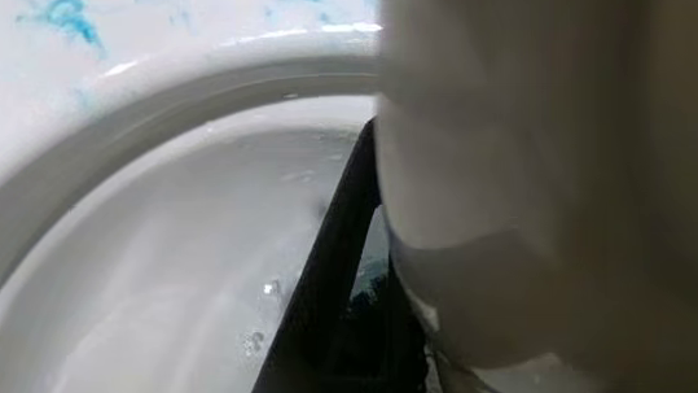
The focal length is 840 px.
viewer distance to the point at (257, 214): 13.3 in
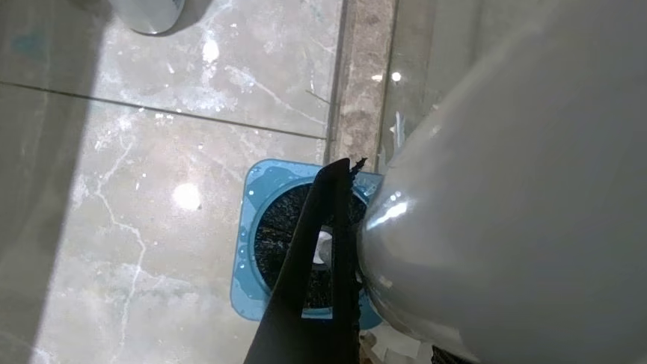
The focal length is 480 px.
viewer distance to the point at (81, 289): 17.5 in
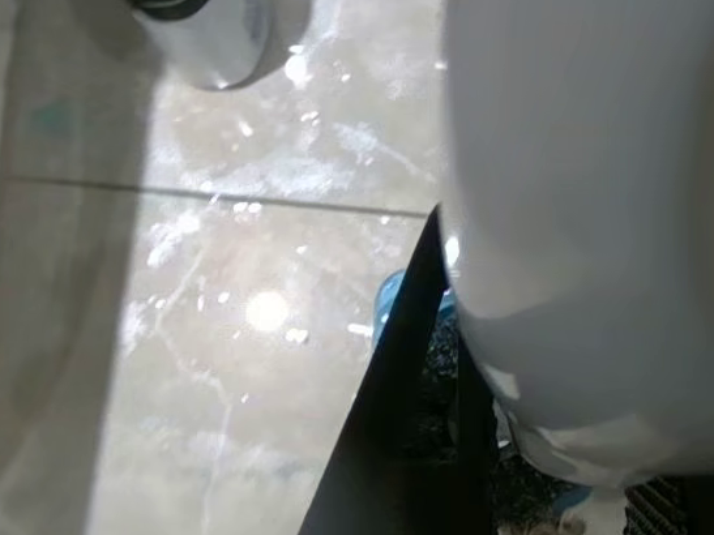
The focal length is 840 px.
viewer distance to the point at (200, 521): 20.8 in
